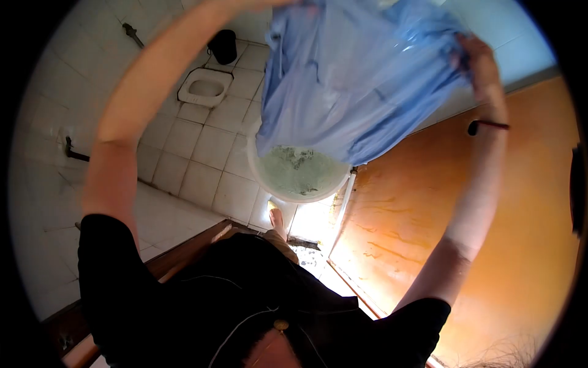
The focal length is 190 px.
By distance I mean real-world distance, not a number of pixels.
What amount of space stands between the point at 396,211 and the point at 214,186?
1.203m

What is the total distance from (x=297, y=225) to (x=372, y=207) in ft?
2.303

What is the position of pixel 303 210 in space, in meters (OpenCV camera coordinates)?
(0.041, 0.142, 1.373)

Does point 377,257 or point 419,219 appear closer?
point 419,219

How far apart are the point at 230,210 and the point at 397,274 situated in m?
1.140

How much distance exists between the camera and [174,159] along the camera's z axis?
3.955 feet

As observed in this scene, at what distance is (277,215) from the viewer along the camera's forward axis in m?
1.249

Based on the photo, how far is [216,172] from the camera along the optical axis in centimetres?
131.0

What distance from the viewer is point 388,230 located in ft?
1.944

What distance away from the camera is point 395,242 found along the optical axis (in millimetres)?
534

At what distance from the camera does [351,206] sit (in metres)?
0.956

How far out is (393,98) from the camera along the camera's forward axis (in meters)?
0.287

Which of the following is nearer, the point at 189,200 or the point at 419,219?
the point at 419,219

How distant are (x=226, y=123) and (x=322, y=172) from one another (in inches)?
34.52

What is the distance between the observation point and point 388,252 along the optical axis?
553 mm

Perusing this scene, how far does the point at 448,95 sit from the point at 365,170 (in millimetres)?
748

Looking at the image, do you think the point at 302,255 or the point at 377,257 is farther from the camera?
the point at 302,255

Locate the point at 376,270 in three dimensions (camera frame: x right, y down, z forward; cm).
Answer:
(26.8, 27.2, 56.4)

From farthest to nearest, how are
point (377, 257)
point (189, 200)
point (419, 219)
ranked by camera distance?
point (189, 200) → point (377, 257) → point (419, 219)

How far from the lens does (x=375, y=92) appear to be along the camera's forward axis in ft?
1.016

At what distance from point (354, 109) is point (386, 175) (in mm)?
460

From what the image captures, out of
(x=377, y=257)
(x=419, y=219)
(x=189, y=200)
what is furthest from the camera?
(x=189, y=200)

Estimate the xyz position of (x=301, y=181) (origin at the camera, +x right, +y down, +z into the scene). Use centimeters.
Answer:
(2.0, -4.5, 94.3)
